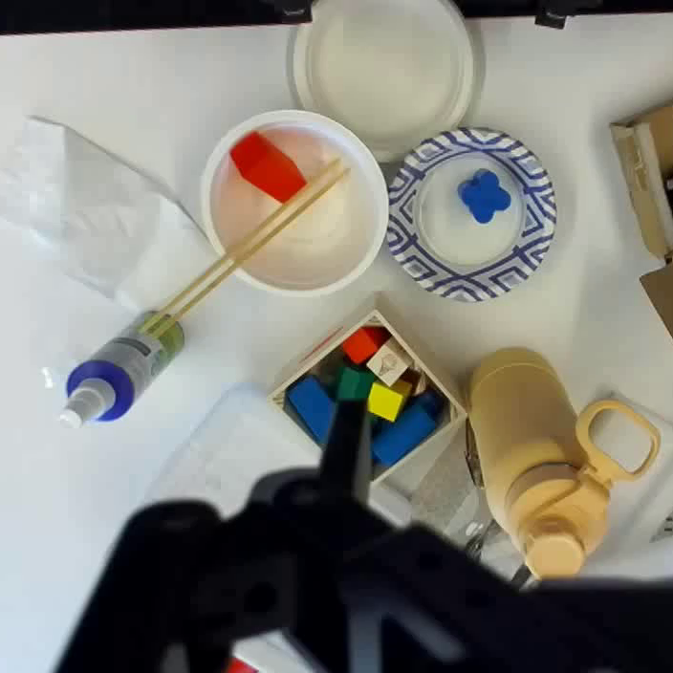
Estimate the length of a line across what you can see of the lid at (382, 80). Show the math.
Real span: about 15.0 cm
Edges: (293, 80), (474, 80)
Span in pixels = 474 - 293 = 181 px
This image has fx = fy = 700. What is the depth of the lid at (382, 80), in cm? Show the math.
Distance from the camera = focal length * real span / span in pixels = 700 * 15.0 / 181 = 58.0 cm
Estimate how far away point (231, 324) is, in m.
0.66
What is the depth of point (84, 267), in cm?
64.0
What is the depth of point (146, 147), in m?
0.61
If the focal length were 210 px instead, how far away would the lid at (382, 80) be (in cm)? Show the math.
Distance from the camera = focal length * real span / span in pixels = 210 * 15.0 / 181 = 17.4 cm
